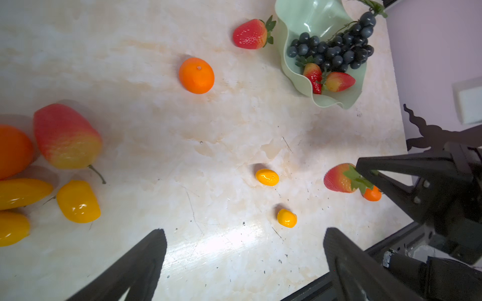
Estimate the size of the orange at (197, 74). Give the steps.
True size: about 4.1 cm
Edges: (186, 89), (207, 63)
Size in pixels = sqrt((207 - 186)^2 + (89 - 63)^2) = 33 px
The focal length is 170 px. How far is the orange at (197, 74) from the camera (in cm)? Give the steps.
Depth = focal length * true size / size in pixels = 170 * 4.1 / 33 = 21.1 cm
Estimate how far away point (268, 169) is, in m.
0.26
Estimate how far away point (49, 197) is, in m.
0.15
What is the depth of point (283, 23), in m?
0.24
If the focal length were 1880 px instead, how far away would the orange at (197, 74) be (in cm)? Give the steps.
Depth = focal length * true size / size in pixels = 1880 * 4.1 / 33 = 233.6 cm
